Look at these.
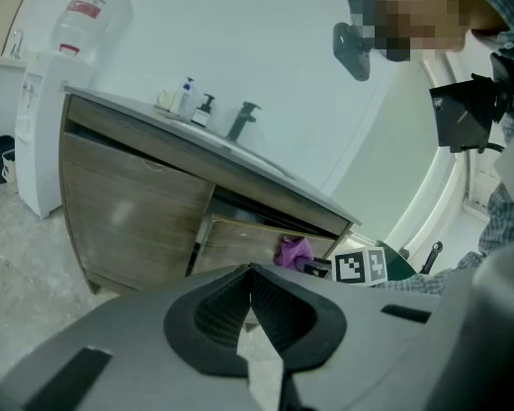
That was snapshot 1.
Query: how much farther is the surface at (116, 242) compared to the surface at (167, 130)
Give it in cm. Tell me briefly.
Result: About 8.9 centimeters.
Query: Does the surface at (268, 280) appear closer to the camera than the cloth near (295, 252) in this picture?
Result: yep
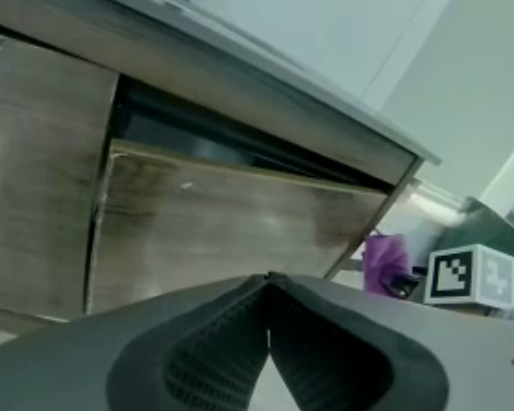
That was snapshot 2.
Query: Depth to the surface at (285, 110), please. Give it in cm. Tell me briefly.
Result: 26.2 centimeters from the camera.
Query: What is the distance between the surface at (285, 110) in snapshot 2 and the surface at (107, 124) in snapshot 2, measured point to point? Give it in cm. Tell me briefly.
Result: Close to 17.5 centimeters.
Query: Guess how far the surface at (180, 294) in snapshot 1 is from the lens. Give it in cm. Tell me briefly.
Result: About 6.8 centimeters.
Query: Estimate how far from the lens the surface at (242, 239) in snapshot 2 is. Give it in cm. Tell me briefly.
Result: That's 34.3 centimeters.
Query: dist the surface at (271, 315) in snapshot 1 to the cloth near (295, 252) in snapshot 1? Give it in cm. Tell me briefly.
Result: I get 29.3 centimeters.
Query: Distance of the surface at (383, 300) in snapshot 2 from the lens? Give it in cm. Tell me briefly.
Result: Roughly 9.7 centimeters.
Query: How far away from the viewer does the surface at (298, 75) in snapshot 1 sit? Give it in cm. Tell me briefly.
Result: The depth is 56.8 centimeters.
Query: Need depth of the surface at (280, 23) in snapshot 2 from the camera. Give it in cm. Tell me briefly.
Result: The depth is 60.0 centimeters.
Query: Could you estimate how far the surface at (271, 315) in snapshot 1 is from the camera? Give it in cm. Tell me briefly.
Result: 8.9 centimeters or so.
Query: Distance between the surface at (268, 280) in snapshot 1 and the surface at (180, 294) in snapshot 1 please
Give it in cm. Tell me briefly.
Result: Close to 5.2 centimeters.
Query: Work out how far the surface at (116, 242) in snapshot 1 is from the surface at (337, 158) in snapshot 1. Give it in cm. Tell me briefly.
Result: approx 106.9 centimeters
